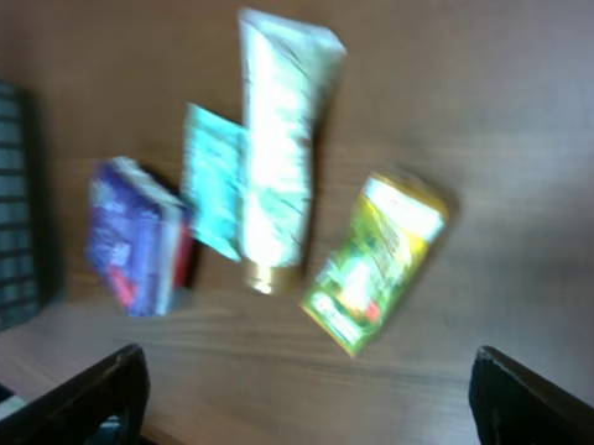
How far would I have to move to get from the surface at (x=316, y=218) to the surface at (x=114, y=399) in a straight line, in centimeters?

The actual distance between the surface at (x=316, y=218) and the surface at (x=114, y=399) is close to 28.0 cm.

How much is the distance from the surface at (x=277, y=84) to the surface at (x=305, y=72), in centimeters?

Measured point to point, the surface at (x=277, y=84) and the surface at (x=305, y=72) are 2.5 cm apart.

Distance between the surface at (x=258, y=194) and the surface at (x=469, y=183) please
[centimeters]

The direct distance between the surface at (x=258, y=194) and the surface at (x=469, y=183) works out to 15.7 cm.

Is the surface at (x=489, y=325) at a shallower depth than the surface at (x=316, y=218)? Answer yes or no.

Yes

